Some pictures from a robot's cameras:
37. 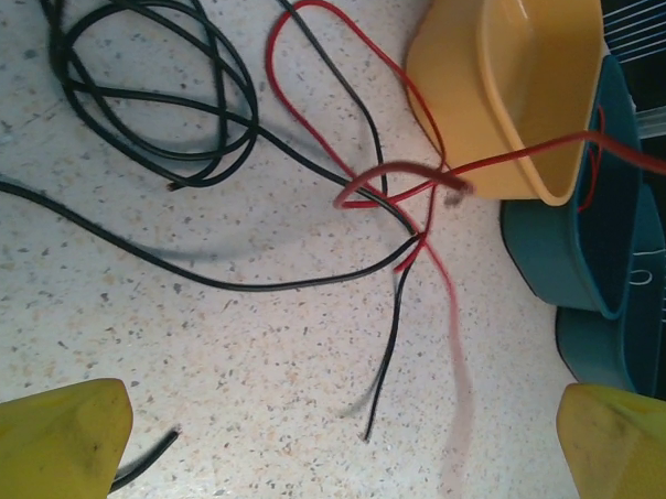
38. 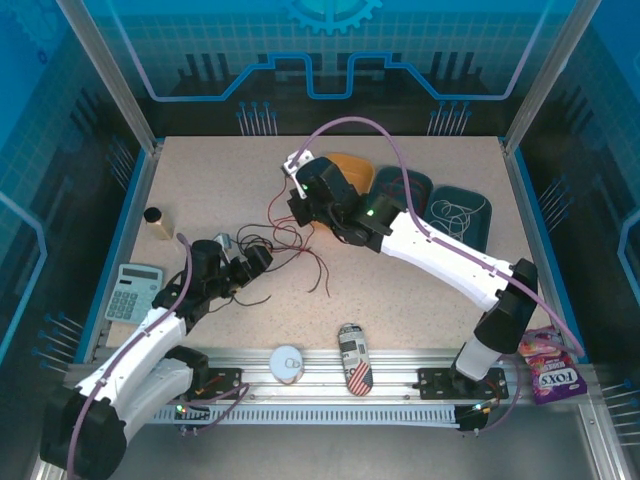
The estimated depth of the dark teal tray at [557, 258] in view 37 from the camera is 34.4cm.
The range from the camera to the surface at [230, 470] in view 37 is 19.1cm.
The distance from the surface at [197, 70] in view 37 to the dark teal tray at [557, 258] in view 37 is 30.0cm.
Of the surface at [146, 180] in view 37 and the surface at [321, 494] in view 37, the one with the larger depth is the surface at [321, 494] in view 37.
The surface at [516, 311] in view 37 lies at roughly 39.7cm from the camera.
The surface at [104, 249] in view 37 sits 15.9cm from the camera.
